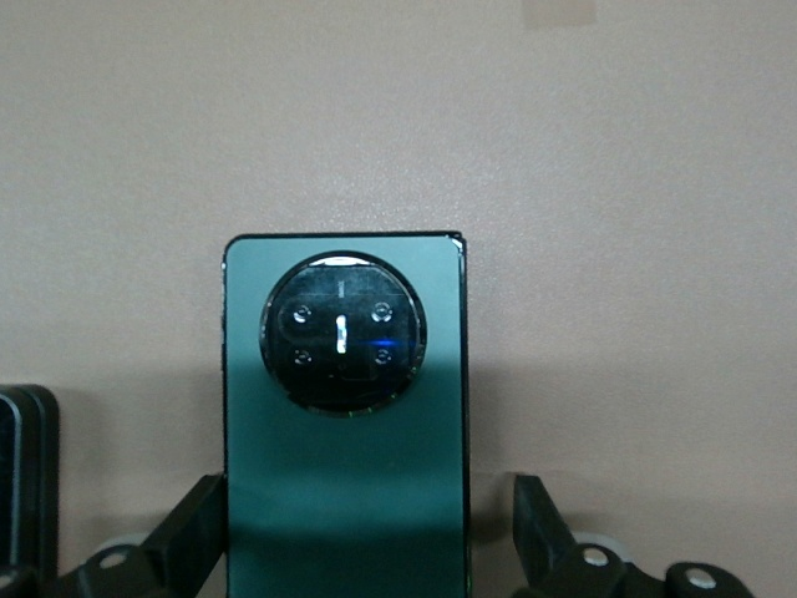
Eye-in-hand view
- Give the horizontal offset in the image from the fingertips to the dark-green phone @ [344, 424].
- 0.5 cm to the left
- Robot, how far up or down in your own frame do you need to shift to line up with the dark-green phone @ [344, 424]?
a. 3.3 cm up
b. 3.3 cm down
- a
